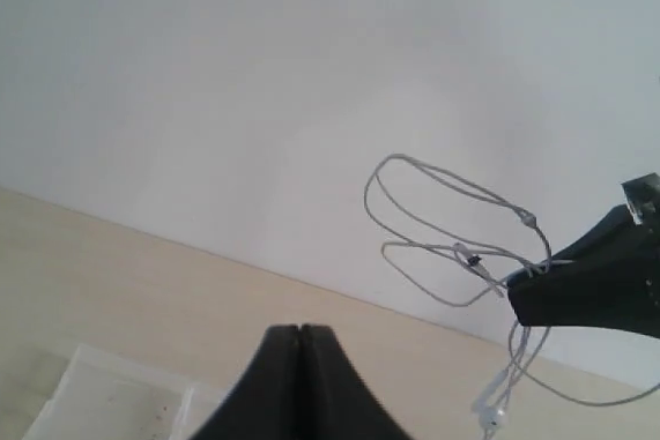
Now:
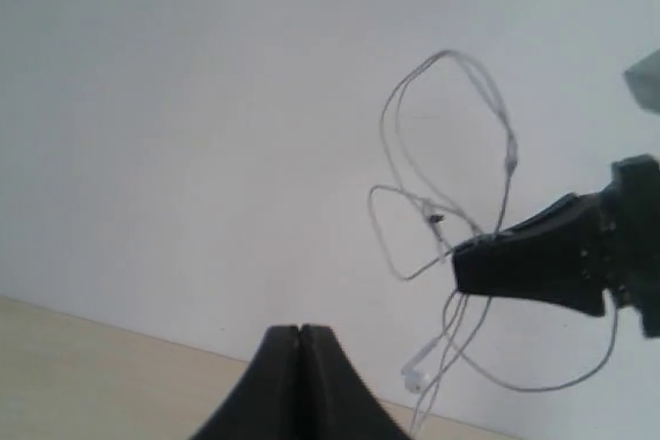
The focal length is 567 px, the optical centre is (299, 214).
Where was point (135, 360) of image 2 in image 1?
[98, 249]
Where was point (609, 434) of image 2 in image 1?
[563, 335]
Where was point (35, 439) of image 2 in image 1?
out of view
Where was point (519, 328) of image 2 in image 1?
[490, 232]
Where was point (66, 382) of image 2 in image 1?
[23, 269]
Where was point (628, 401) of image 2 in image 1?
hidden
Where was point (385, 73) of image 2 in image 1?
out of view
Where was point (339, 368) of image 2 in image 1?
on the gripper
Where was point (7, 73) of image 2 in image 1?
out of view
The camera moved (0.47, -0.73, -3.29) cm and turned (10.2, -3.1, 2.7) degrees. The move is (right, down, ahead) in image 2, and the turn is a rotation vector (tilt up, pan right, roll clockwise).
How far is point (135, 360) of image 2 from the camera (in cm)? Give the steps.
Same point in image 1: (98, 249)
Lens distortion: small
Without the rotation = (98, 249) rotated by (-10.2, 3.1, -2.7) degrees = (131, 360)
Shift in x = 131 − 135 = -4 px, too small to triangulate
Estimated depth ≈ 67.3 cm
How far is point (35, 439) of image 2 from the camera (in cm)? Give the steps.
Same point in image 1: out of view, so can't triangulate
Estimated depth ≈ 50.9 cm
